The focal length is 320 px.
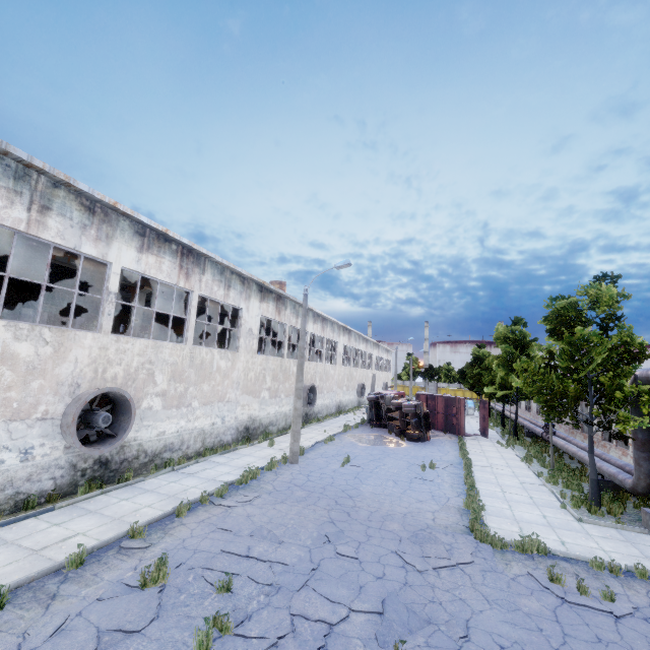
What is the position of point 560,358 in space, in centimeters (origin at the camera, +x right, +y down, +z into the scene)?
(933, 131, 1290)

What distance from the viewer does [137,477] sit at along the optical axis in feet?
41.7

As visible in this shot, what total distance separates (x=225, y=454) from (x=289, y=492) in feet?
19.9

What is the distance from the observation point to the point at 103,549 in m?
7.77

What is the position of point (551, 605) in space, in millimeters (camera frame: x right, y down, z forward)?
(4736, 5859, 6781)

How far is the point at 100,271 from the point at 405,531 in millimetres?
15744

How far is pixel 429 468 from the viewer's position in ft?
54.5

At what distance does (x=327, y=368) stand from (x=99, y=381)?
2321 centimetres

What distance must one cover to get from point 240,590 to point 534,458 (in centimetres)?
2046

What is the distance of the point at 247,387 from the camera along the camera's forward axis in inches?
786

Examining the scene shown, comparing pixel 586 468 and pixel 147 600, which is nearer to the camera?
pixel 147 600

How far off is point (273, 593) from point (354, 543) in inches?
113

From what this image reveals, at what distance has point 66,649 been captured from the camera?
5.02 m

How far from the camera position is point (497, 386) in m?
25.6

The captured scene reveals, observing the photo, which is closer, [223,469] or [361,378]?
[223,469]

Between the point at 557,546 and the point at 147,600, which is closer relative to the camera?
the point at 147,600

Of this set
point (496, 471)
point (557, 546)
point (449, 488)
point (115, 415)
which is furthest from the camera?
point (496, 471)

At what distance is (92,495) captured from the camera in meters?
10.7

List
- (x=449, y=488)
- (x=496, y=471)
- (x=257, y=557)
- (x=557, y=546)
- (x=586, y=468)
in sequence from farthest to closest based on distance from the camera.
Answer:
1. (x=586, y=468)
2. (x=496, y=471)
3. (x=449, y=488)
4. (x=557, y=546)
5. (x=257, y=557)

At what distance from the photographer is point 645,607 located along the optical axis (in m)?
6.90

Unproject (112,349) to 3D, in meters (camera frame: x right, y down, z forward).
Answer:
(-7.83, 0.92, 11.95)

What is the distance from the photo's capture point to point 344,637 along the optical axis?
5637mm

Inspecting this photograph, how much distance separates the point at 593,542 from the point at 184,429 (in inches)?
618
